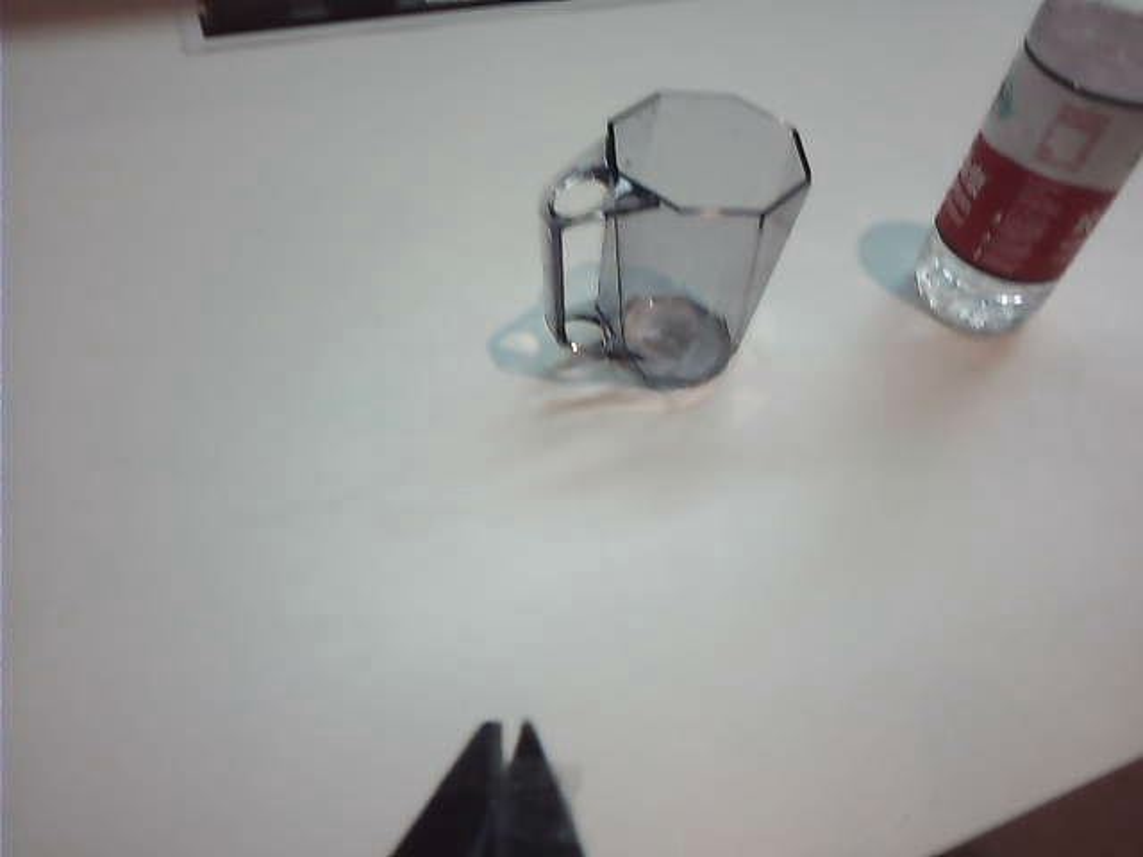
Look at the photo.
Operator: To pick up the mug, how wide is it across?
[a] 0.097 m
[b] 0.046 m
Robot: a
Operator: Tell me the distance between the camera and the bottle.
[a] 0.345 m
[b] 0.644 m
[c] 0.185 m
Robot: a
